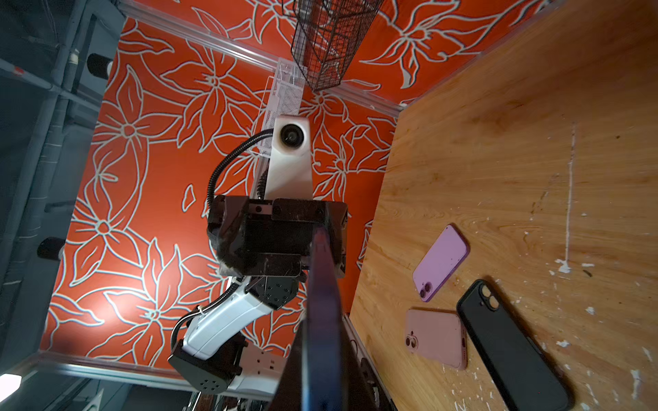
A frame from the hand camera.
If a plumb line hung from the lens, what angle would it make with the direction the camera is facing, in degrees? Around 78°
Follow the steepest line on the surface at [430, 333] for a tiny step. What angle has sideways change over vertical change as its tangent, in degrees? Around 89°
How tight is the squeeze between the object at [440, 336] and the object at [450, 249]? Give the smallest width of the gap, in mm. Around 17 mm
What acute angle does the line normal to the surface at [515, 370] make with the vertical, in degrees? Around 3°
